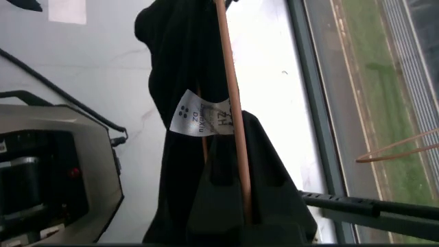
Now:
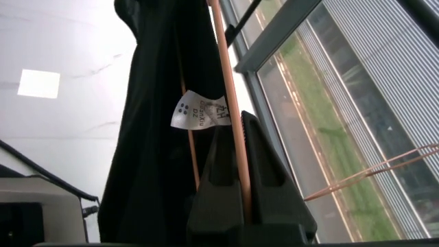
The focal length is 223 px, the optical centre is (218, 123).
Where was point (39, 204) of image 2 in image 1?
[71, 134]
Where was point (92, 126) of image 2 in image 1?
[113, 55]
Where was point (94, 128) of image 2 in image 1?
[115, 57]
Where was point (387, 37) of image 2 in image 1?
out of view
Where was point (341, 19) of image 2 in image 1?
out of view
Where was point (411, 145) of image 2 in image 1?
out of view
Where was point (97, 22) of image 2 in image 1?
out of view
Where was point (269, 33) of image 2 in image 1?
out of view
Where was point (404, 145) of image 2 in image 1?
out of view
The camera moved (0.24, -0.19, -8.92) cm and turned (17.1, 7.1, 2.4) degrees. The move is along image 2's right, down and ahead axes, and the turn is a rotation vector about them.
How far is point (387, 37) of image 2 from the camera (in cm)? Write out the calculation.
Same point in image 1: out of view, so can't triangulate
Estimated depth ~ 102.0 cm
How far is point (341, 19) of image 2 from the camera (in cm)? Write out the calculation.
Same point in image 1: out of view, so can't triangulate
Estimated depth ~ 120.8 cm
